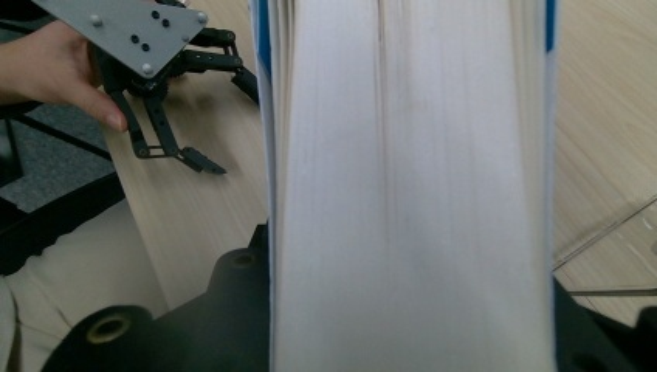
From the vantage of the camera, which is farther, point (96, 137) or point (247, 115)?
point (96, 137)

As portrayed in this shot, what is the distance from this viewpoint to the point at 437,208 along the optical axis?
0.06 meters

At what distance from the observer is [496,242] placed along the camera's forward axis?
0.06 meters

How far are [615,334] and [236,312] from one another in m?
0.07

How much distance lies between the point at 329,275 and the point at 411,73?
1.63 inches

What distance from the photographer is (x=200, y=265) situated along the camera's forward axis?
290mm

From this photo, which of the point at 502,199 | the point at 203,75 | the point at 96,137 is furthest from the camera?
the point at 96,137

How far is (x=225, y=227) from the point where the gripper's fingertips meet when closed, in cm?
21.5

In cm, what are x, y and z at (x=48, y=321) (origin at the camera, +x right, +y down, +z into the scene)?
(-28.5, 13.9, 34.1)

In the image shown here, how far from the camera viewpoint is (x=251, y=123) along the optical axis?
1.094ft

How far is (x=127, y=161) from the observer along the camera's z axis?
0.33 metres

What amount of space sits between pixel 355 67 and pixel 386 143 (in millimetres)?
17

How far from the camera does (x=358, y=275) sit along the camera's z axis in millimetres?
61

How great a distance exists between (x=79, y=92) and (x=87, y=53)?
0.107 ft

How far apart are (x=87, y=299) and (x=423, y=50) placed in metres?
0.42

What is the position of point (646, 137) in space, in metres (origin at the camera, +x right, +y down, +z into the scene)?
(0.273, -0.041, 0.287)

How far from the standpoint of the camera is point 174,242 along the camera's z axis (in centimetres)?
29.9

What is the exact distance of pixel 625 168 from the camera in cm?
28.0

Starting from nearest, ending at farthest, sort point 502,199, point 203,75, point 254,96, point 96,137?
point 502,199 → point 254,96 → point 203,75 → point 96,137

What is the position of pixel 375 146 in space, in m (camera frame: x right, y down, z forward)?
(0.009, -0.007, 0.064)

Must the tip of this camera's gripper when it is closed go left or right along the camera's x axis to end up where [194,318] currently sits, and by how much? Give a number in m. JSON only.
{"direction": "left", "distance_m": 0.035}

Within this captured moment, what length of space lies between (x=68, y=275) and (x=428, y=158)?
0.43 metres

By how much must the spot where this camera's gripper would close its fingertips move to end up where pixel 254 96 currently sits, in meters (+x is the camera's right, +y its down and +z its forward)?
(-0.078, -0.091, 0.208)

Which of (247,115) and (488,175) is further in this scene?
(247,115)

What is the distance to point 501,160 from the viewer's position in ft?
0.20

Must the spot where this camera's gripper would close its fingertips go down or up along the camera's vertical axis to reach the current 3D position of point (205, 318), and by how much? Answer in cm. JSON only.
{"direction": "down", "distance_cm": 1.9}
